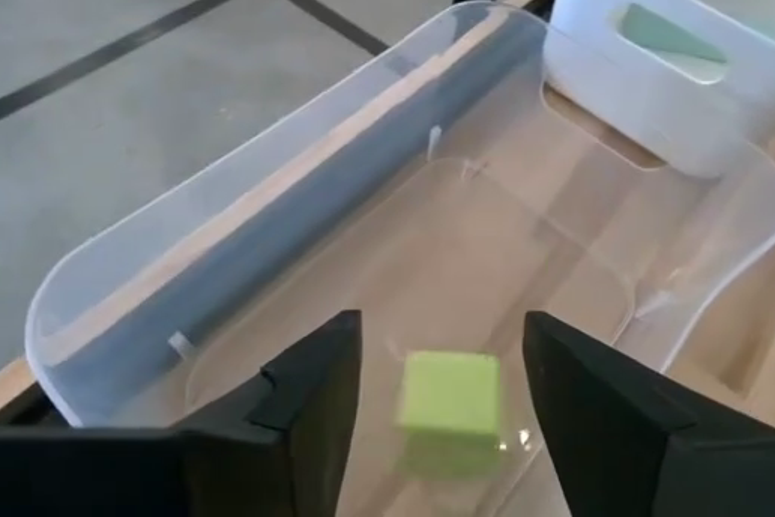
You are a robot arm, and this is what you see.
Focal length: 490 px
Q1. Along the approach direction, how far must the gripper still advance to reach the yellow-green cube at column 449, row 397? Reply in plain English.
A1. In the gripper's forward direction, the gap from the tips to the yellow-green cube at column 449, row 397 measures 3.7 centimeters.

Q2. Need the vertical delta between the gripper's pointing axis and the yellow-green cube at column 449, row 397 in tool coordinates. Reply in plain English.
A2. In the eye-in-hand camera, the up/down gap between the gripper's aim and the yellow-green cube at column 449, row 397 is 4.5 centimeters down.

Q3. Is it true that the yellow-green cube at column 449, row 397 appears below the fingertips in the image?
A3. Yes.

